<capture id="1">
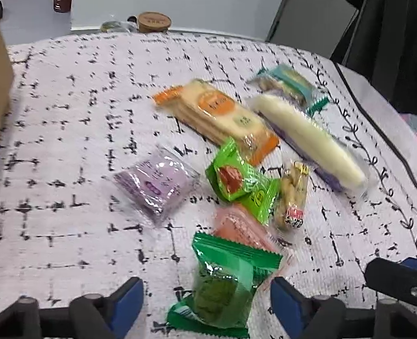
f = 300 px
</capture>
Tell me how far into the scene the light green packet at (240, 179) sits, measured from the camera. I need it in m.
0.204 meters.
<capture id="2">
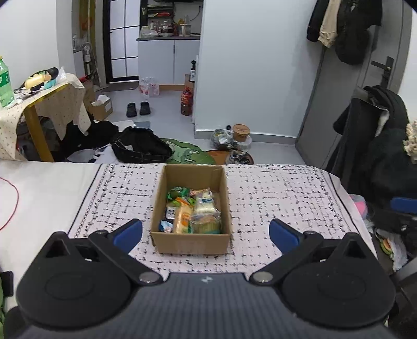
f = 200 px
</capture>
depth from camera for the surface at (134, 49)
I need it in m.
2.401 meters.
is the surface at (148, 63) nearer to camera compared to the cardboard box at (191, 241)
No.
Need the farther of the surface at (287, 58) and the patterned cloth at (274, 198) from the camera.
The surface at (287, 58).
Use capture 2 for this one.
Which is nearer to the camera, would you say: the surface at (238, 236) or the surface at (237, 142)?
The surface at (238, 236).
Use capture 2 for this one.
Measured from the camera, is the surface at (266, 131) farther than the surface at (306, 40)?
Yes.
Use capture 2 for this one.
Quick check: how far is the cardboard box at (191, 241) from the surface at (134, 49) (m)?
3.103 meters.
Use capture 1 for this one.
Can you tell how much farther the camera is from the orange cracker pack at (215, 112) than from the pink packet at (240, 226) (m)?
0.053 meters.
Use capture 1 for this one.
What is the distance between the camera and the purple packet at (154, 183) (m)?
0.192 meters.
